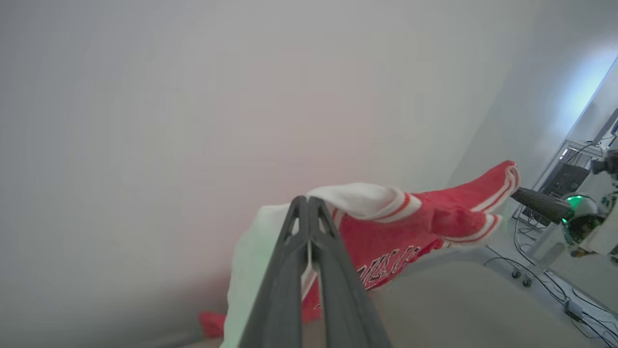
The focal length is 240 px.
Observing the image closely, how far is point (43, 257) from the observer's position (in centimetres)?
27.0

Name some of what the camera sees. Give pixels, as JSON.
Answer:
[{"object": "garment", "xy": [386, 237]}]

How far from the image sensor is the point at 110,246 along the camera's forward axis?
11.79 inches
